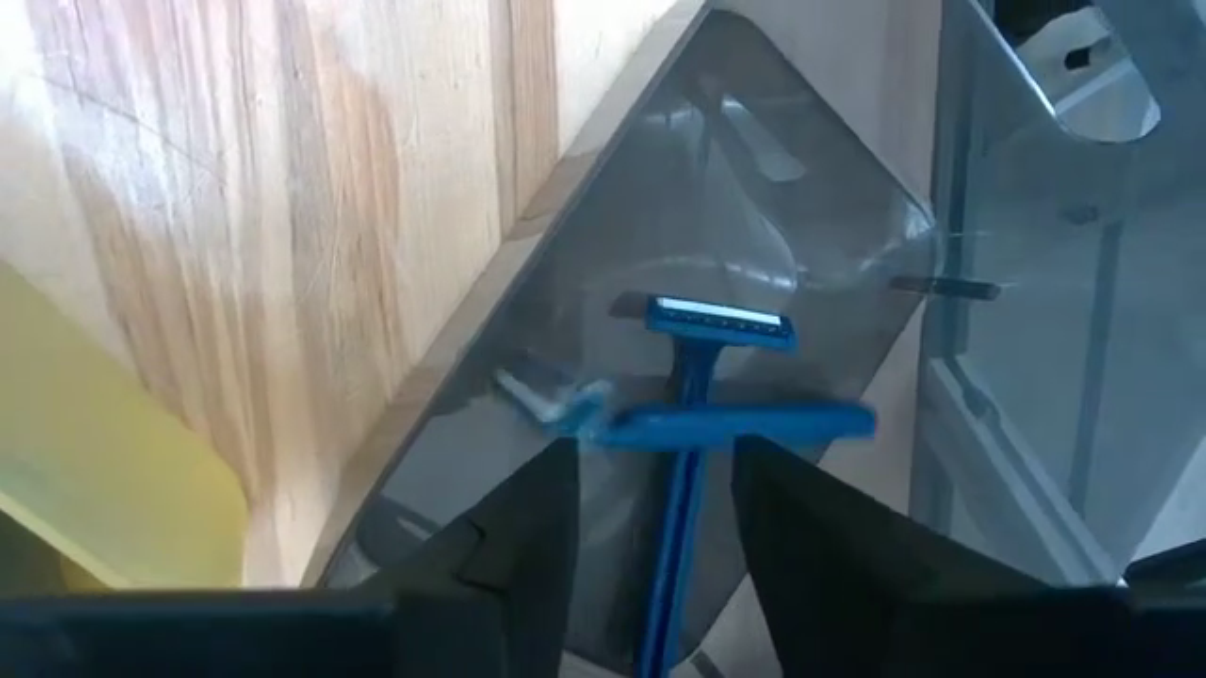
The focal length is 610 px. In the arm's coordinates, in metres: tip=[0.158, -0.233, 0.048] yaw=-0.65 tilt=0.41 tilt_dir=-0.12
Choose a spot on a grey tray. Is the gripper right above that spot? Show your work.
Grey tray: pixel (754, 208)
Where the gripper would land: (567, 385)
Offset right in the picture ~ 0.057 m
Offset up in the picture ~ 0.049 m
Picture right, in the arm's axes = (cos(yaw), sin(yaw)) = (cos(-0.65), sin(-0.65)) = (0.796, -0.605)
Picture up, in the arm's axes = (-sin(yaw), cos(yaw)) = (0.605, 0.796)
Move = offset right * picture right + offset up * picture up = 0.057 * (0.796, -0.605) + 0.049 * (0.605, 0.796) = (0.075, 0.005) m
New position = tip + move = (0.158, -0.233) + (0.075, 0.005) = (0.233, -0.228) m
Length of the move = sqrt(0.075**2 + 0.005**2) = 0.075 m
Lined up (within 0.02 m)? 0.075 >= 0.02, so no
